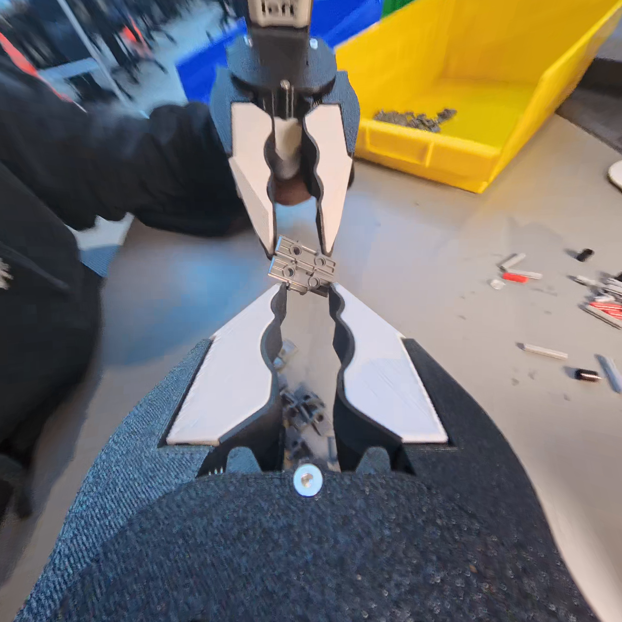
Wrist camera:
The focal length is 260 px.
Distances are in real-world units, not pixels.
Query: Give me the direct distance from pixel (80, 291) to pixel (438, 387).
Result: 33.6 cm or so.
Query: Give me the direct distance from pixel (283, 240) to pixel (59, 120).
Result: 31.6 cm or so.
Query: Give me the direct distance from pixel (173, 566) to pixel (39, 12).
Result: 369.5 cm or so.
